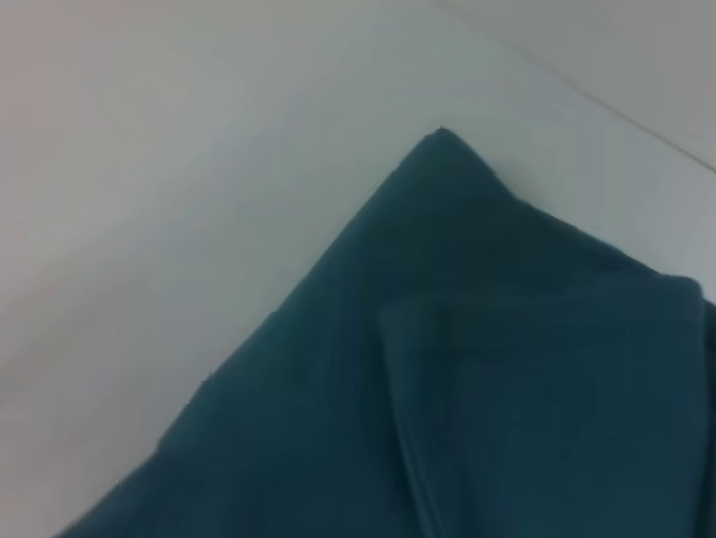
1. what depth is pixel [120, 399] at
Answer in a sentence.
From the viewpoint of this photo, pixel [120, 399] is 33.7 cm away.
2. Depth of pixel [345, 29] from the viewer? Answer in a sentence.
Pixel [345, 29] appears at a camera distance of 43.7 cm.
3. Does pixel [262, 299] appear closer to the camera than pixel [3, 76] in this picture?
yes
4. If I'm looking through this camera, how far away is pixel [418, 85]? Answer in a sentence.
The distance from the camera to pixel [418, 85] is 41.2 cm.
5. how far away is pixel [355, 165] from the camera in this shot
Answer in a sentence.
In camera coordinates, pixel [355, 165] has a depth of 39.0 cm.
